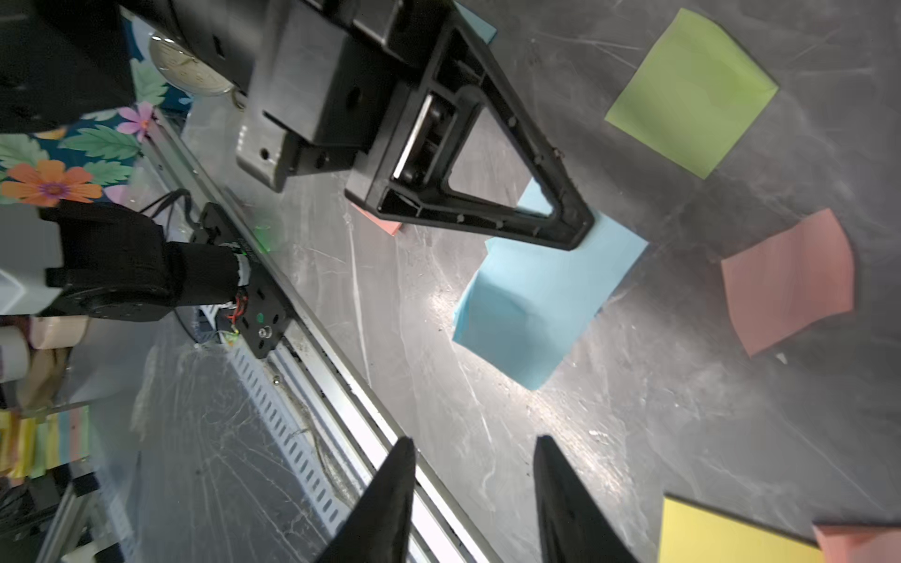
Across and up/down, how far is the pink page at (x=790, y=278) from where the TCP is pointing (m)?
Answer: 0.182 to the right, then 0.006 up
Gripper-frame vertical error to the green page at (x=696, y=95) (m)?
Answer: 0.094 up
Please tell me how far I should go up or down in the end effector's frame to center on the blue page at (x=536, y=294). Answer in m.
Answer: 0.022 up
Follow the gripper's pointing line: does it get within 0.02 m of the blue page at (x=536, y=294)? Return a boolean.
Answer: False
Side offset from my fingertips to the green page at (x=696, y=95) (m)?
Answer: 0.143 to the right
